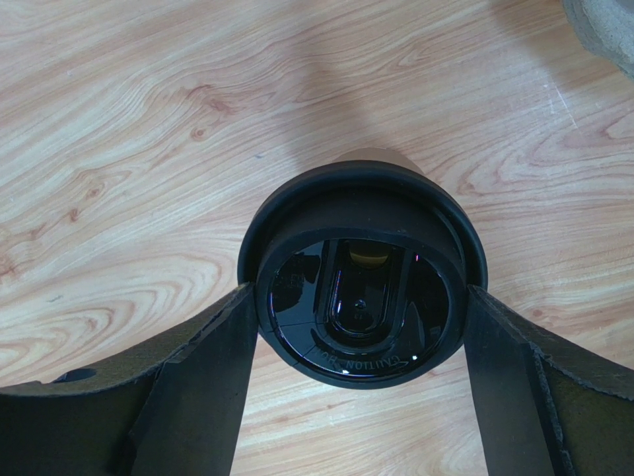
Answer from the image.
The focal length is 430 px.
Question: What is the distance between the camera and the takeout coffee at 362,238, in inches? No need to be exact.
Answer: 5 in.

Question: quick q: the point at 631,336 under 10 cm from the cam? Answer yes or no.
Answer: No.

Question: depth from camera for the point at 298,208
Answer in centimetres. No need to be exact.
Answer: 14 cm.

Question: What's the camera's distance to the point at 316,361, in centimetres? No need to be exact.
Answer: 15 cm.

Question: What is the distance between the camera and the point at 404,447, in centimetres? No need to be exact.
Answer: 31 cm.

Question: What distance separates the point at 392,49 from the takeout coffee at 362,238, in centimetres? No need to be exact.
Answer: 12 cm.

